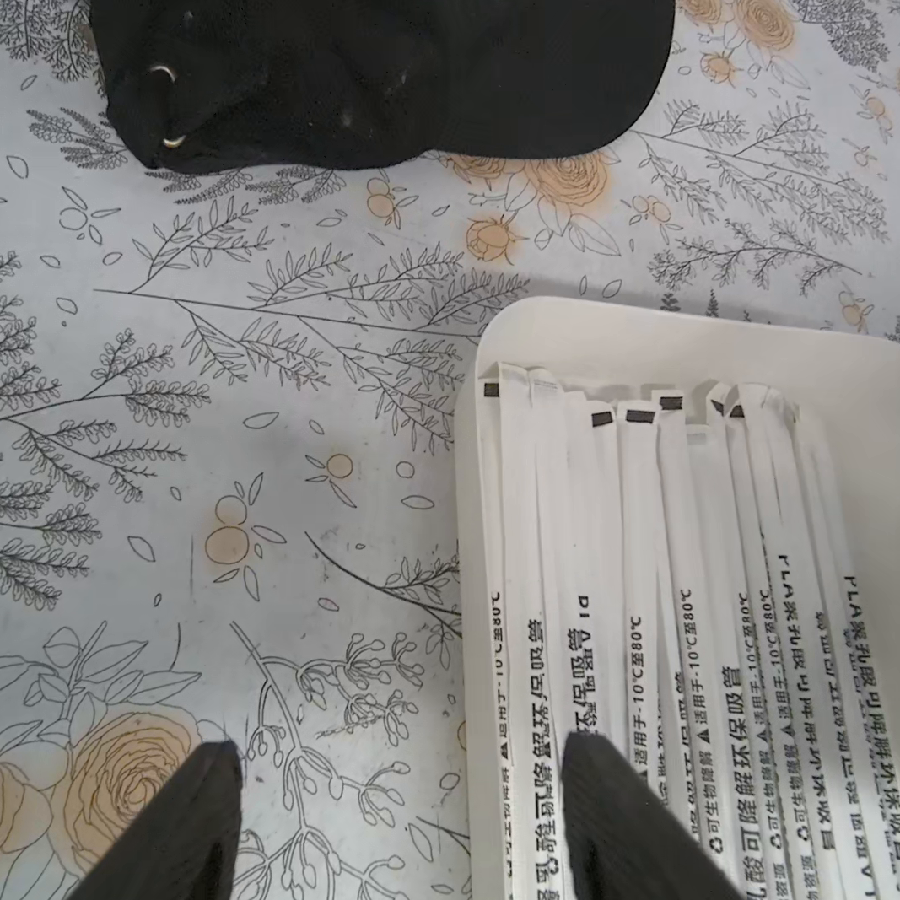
Q1. Is the black cap at (312, 46) further left than the gripper is?
1. Yes
2. No
A1. 1.

Q2. Looking down the gripper's axis, how far ahead of the tips is the black cap at (312, 46)?
1. 70.9 centimeters
2. 149.7 centimeters
3. 15.9 centimeters
4. 33.6 centimeters
A2. 3.

Q3. vertical gripper-frame offset to the black cap at (312, 46)?
1. up 11.1 centimeters
2. down 11.1 centimeters
A3. 1.

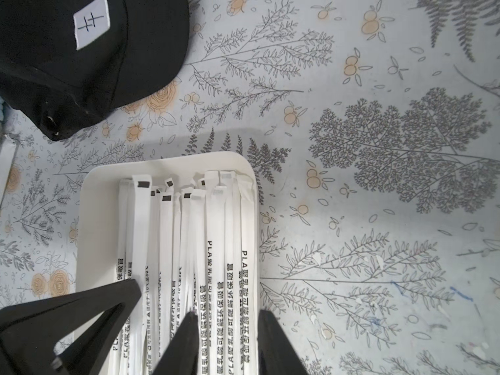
Q4. Is the black cap further left than the gripper is?
1. Yes
2. No
A4. 1.

Q5. Looking down the gripper's axis, how far ahead of the tips is the black cap?
1. 20.7 centimeters
2. 43.0 centimeters
3. 62.0 centimeters
4. 29.8 centimeters
A5. 1.

Q6. vertical gripper-frame offset to the black cap?
1. up 10.5 centimeters
2. down 10.5 centimeters
A6. 1.

